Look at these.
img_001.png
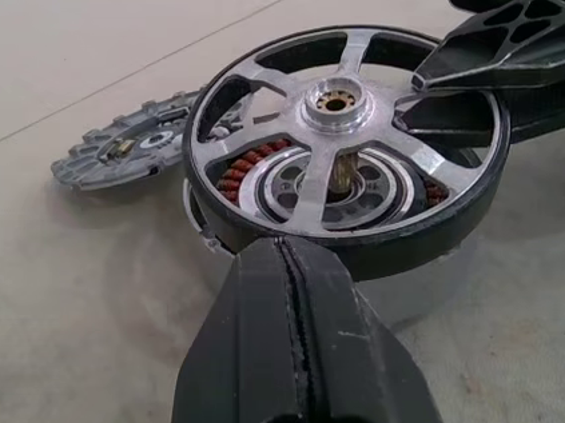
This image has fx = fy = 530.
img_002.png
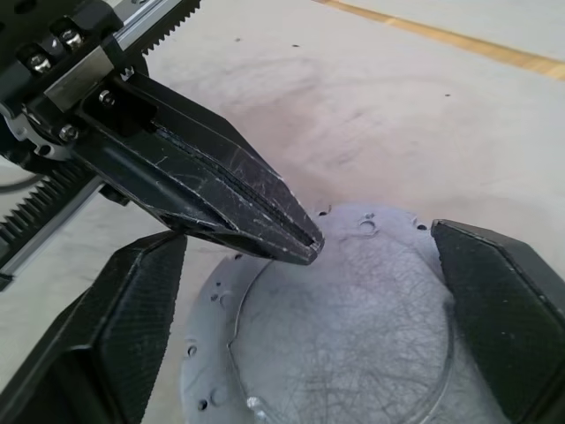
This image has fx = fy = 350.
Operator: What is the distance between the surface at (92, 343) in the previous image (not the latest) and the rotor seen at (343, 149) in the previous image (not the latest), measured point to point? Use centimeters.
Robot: 9.8 cm
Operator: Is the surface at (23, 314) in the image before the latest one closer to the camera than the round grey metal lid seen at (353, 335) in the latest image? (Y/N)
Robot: N
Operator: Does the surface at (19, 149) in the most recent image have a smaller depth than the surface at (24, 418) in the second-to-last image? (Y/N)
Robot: Y
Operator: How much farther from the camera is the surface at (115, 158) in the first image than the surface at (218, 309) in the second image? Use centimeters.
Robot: 10.7 cm
